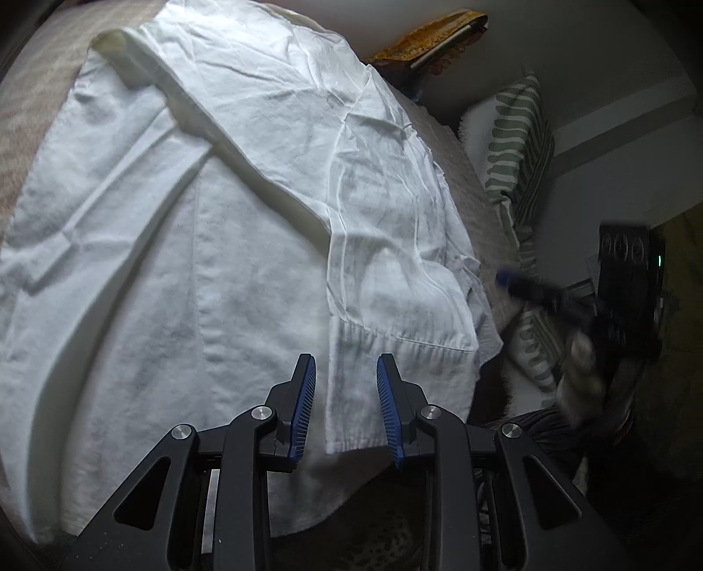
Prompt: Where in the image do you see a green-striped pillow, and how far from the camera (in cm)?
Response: [519, 145], 59.7 cm

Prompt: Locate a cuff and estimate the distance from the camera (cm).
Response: [404, 338], 15.7 cm

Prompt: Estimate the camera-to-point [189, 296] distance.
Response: 10.0 cm

